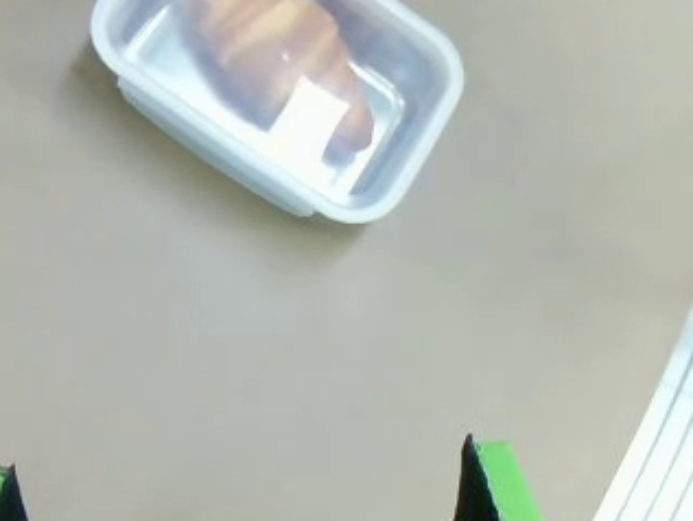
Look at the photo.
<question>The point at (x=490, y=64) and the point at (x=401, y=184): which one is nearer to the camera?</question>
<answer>The point at (x=401, y=184).</answer>
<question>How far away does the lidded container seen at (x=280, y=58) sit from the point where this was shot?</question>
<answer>434 millimetres.</answer>
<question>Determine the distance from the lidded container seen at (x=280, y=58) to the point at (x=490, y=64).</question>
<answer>166 millimetres.</answer>
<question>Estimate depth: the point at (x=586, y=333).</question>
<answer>515 millimetres.</answer>
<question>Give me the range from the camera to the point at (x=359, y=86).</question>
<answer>462 millimetres.</answer>
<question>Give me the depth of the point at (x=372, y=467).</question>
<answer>452 millimetres.</answer>
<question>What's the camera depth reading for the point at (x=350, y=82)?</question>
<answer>458 millimetres.</answer>
